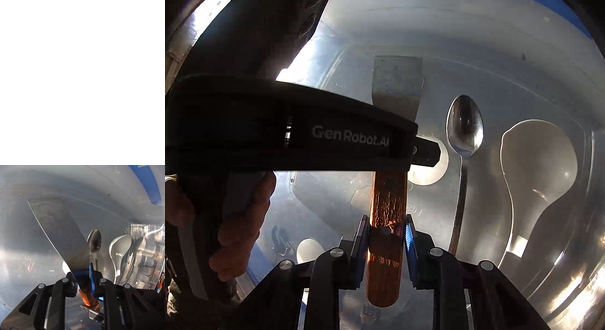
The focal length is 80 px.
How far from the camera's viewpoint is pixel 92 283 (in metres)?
0.077

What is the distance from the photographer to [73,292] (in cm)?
6.7

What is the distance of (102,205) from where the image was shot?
140 mm

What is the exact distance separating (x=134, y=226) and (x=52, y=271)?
0.271m

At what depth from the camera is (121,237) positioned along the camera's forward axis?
0.152 meters

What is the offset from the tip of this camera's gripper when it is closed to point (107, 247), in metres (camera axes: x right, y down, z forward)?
(0.052, -0.034, 0.032)

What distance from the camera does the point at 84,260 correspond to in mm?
96

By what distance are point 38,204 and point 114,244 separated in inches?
5.89

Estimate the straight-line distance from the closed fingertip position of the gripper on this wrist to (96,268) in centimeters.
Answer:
2.8

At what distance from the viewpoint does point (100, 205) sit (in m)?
0.137

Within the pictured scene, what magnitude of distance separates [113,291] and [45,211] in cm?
11.0

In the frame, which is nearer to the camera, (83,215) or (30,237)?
(30,237)

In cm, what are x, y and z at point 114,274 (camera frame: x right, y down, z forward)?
(8.7, 7.3, 19.0)

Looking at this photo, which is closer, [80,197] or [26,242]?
[26,242]

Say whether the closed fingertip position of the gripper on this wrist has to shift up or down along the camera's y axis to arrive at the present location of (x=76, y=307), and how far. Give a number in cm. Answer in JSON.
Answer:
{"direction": "down", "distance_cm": 12.0}

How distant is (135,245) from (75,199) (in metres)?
0.237

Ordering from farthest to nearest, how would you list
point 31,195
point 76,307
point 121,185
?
point 76,307 → point 121,185 → point 31,195

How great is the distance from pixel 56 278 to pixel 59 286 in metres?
0.055

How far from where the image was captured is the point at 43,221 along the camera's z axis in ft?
0.238

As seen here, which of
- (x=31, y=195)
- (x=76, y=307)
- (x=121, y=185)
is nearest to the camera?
(x=31, y=195)

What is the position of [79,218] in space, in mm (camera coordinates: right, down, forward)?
(-5, -47, 118)

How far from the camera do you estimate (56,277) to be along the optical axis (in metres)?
0.115

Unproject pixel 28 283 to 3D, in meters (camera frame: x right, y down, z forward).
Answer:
(-0.084, 0.055, 0.090)

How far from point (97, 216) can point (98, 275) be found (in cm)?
10.3

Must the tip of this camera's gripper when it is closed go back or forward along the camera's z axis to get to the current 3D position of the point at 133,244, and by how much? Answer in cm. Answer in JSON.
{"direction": "forward", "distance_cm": 9.7}

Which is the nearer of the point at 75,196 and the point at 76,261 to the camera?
the point at 76,261

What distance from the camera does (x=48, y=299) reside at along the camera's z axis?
6.2cm
